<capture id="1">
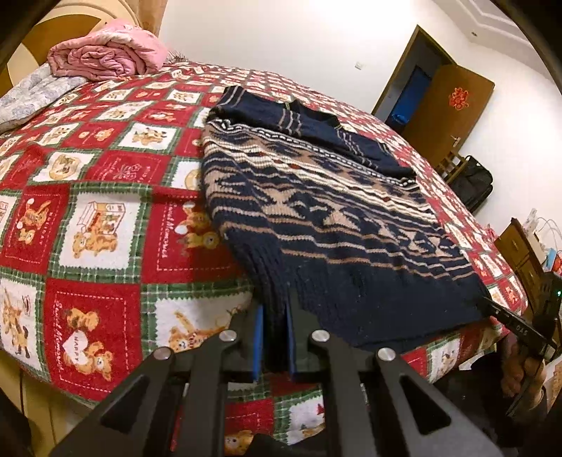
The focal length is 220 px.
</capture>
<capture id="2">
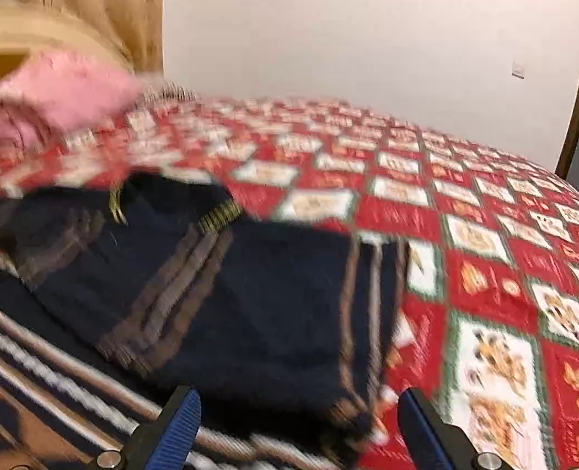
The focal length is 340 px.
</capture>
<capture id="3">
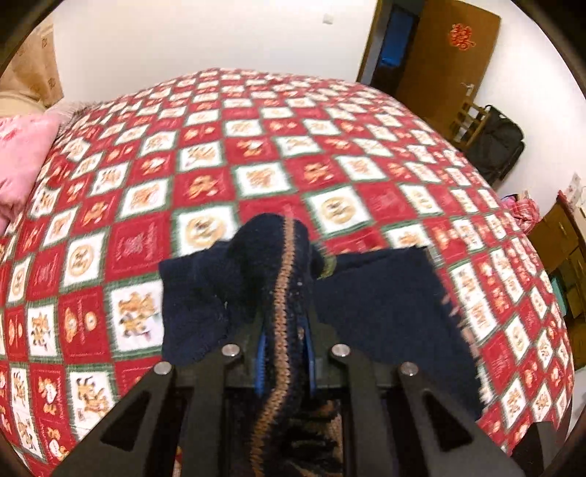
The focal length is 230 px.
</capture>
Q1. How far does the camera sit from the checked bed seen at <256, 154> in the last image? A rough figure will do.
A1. 382 mm.

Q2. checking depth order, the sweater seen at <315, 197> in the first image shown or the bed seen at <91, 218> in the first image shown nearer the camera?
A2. The bed.

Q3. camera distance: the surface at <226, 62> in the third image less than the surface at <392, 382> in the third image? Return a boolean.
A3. False

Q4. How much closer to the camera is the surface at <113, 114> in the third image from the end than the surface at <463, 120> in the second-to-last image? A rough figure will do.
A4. 1458 mm.

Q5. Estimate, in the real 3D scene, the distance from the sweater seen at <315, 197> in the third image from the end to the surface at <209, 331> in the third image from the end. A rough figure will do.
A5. 173 mm.

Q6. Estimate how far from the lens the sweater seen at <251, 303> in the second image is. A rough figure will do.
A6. 211 mm.

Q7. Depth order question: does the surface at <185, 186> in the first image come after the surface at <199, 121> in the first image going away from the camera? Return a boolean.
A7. False

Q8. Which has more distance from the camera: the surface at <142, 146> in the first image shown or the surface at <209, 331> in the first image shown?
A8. The surface at <142, 146> in the first image shown.

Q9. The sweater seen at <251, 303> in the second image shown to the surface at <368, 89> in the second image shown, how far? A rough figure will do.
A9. 1817 mm.

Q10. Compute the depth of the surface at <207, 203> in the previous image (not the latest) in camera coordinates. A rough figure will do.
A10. 320 mm.

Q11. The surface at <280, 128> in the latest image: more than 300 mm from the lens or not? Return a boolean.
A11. True

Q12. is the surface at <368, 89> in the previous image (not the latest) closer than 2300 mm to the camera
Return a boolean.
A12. True

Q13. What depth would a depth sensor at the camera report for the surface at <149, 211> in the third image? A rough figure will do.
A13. 269 mm.

